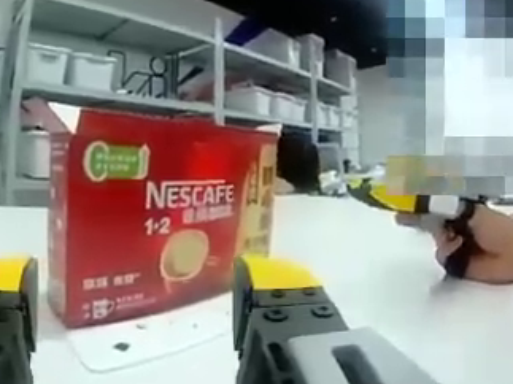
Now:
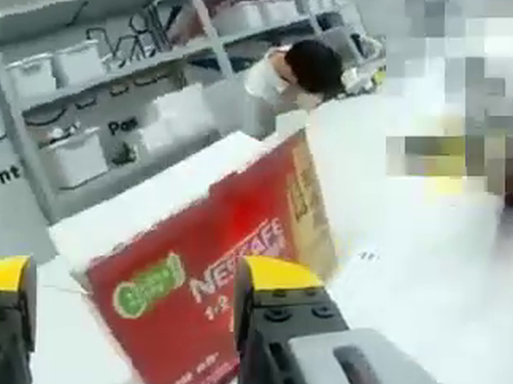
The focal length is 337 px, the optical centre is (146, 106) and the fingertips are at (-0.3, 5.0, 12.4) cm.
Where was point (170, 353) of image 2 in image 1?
[101, 245]
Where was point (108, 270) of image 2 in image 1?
[91, 126]
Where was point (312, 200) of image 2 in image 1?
[264, 198]
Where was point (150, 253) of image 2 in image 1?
[128, 132]
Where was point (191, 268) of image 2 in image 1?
[154, 170]
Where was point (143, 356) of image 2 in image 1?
[77, 234]
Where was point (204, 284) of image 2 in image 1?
[157, 194]
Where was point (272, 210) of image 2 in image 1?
[230, 177]
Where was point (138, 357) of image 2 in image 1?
[73, 233]
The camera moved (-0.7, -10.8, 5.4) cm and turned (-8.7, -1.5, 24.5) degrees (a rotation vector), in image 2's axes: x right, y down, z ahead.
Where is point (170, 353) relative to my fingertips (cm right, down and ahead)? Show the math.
In image 1: (101, 245)
Lens distortion: too large to triangulate
Depth ≈ 19.2 cm
Right of the camera ≈ 1.7 cm
Down from the camera ≈ 17.6 cm
Offset = (right, down, depth) − fingertips = (1.7, 17.6, 19.2) − (-0.3, 5.0, 12.4) = (2.0, 12.6, 6.8) cm
Between the fingers? no
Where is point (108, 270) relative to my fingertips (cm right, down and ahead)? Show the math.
In image 1: (91, 126)
Lens distortion: too large to triangulate
Depth ≈ 18.5 cm
Right of the camera ≈ -2.3 cm
Down from the camera ≈ 9.9 cm
Offset = (right, down, depth) − fingertips = (-2.3, 9.9, 18.5) − (-0.3, 5.0, 12.4) = (-2.0, 4.9, 6.1) cm
Between the fingers? no
